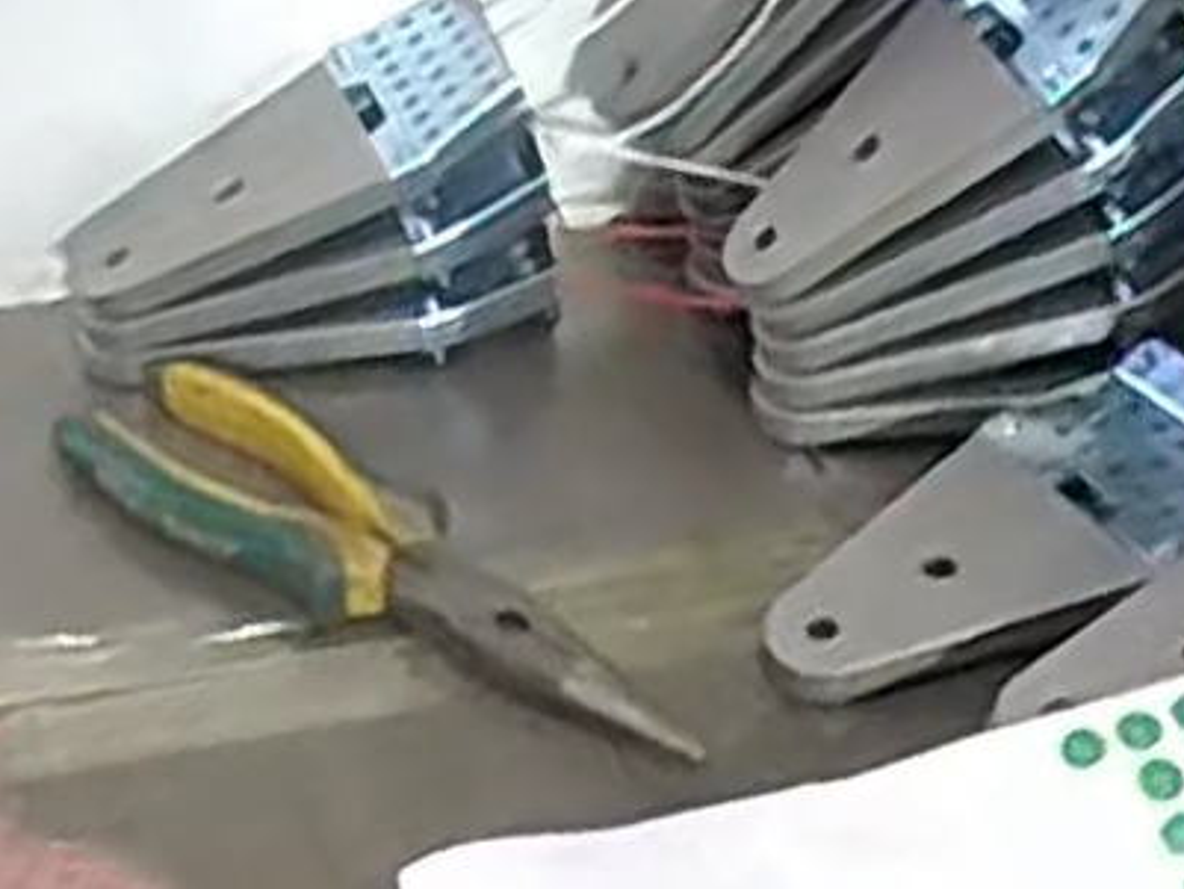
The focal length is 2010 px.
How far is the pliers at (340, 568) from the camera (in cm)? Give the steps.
Edges: (93, 399), (706, 754)
Physical size parallel to the image plane ≈ 18.2 cm
Size in the image = √((706 - 93)² + (754 - 399)²) = 708 px
Depth = focal length · physical size / size in the image = 2010 · 18.2 / 708 = 51.7 cm
